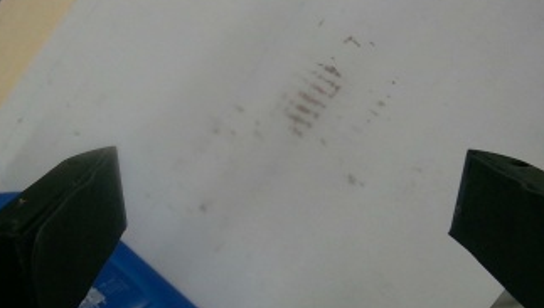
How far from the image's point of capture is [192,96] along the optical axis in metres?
0.36

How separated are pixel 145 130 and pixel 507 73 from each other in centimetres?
34.2

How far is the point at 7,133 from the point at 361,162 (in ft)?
1.22

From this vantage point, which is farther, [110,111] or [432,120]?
[110,111]

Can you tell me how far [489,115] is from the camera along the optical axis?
0.34 metres

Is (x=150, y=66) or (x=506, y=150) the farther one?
(x=150, y=66)

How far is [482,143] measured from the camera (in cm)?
33.6

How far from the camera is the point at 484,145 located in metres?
0.34

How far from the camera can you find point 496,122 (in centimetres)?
33.5

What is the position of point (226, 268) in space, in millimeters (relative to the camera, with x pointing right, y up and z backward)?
(-44, -111, -353)

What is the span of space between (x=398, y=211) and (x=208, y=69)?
225 mm

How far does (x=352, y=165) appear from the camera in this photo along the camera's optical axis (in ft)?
1.13

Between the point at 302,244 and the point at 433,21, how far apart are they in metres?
0.24

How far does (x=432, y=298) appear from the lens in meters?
0.34

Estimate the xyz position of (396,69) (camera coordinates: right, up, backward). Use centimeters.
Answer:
(11.4, 7.8, -34.3)

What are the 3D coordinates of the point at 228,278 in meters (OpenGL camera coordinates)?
(-0.043, -0.120, -0.352)

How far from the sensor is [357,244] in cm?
34.3

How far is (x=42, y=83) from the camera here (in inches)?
14.75

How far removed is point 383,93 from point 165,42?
21.8cm

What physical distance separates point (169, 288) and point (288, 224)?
13.0cm

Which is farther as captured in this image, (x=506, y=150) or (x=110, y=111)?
(x=110, y=111)
